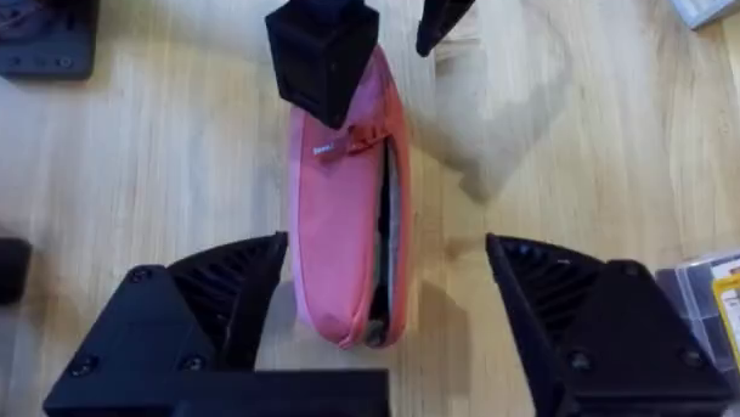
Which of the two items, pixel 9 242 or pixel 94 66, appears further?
pixel 94 66

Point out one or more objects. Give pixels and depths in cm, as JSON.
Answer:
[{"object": "bag", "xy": [335, 223], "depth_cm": 30.4}, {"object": "yellow-labelled packet", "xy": [736, 314], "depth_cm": 36.0}]

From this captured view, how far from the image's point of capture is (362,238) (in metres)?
0.288

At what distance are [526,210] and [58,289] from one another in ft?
1.244

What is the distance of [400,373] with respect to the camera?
0.355m

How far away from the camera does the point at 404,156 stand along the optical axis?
301 mm

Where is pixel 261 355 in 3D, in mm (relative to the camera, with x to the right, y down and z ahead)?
(-83, 113, 346)

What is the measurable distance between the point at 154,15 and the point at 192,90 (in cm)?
7.6

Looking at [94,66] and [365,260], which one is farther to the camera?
[94,66]

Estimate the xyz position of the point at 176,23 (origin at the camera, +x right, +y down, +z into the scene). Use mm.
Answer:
(-165, -159, 384)

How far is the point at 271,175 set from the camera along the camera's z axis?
0.370 m

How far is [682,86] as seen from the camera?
1.438 ft

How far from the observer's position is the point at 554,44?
428 millimetres

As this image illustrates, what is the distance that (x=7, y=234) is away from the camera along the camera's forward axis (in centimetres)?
33.9

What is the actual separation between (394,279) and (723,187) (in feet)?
1.187

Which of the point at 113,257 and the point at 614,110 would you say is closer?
the point at 113,257

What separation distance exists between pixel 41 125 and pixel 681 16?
60.7cm

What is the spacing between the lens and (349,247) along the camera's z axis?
0.960 feet
